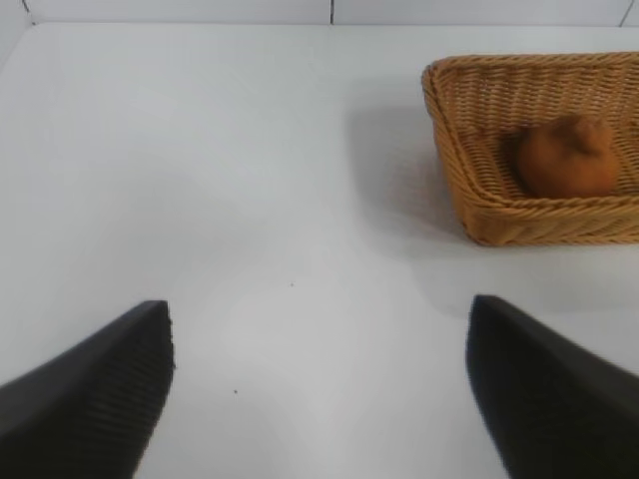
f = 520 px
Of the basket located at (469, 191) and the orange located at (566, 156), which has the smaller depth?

The basket is closer.

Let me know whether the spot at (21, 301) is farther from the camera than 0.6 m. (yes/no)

No

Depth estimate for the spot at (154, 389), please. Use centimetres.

Somewhere near 11.1 cm.

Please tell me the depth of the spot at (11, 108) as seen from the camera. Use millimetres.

548 mm from the camera.

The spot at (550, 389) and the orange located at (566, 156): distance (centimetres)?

About 42.0 cm apart.

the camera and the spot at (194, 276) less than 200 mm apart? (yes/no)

No

